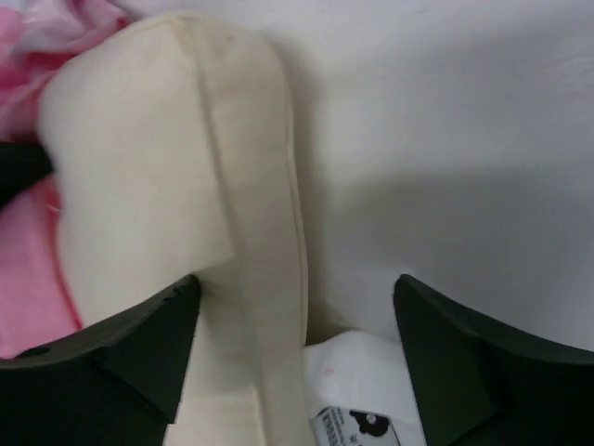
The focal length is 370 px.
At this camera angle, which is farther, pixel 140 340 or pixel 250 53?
pixel 250 53

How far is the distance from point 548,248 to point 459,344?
0.060m

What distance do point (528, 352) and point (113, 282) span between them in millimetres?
164

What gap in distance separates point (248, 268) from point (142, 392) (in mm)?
60

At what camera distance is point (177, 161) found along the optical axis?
0.136 meters

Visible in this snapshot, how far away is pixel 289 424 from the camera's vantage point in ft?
0.560

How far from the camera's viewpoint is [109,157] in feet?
0.487

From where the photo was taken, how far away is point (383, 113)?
0.144m

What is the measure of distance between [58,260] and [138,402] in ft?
0.445

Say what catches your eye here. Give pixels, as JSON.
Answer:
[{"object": "white care tag", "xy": [367, 390]}]

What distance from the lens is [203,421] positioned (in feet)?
0.544

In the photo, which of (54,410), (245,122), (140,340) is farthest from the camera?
(245,122)

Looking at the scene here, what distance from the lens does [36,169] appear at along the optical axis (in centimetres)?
17.3

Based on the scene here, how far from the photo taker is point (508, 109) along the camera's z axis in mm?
117

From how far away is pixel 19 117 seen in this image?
0.558 feet

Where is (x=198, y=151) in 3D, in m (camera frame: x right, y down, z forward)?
(-0.037, -0.027, 0.132)

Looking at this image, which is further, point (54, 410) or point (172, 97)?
point (172, 97)

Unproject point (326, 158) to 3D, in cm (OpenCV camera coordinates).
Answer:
(1.1, -3.1, 16.8)
